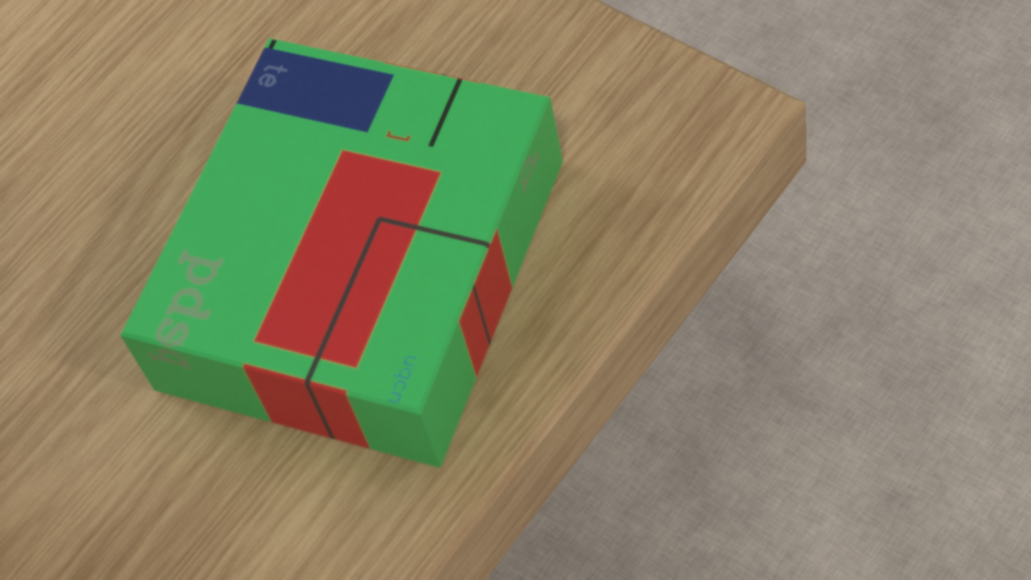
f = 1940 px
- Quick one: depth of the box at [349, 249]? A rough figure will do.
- 0.44m.
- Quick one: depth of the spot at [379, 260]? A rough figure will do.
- 0.43m.
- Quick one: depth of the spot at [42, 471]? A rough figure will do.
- 0.45m.
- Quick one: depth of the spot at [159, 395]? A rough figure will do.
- 0.46m.
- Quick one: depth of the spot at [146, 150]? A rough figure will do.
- 0.49m.
